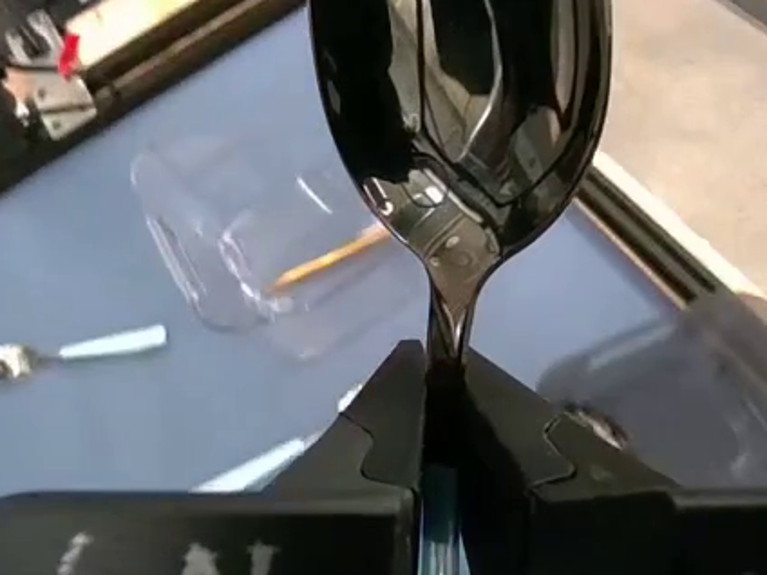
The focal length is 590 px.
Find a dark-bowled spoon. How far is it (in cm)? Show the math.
Location: (460, 33)
Edges: (342, 160), (590, 160)
Size in pixels = 590 - 342 = 248 px
True size ≈ 3.7 cm
Distance = focal length · true size / size in pixels = 590 · 3.7 / 248 = 8.8 cm
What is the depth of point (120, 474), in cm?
41.7
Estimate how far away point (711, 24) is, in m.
1.52
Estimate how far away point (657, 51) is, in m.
1.52
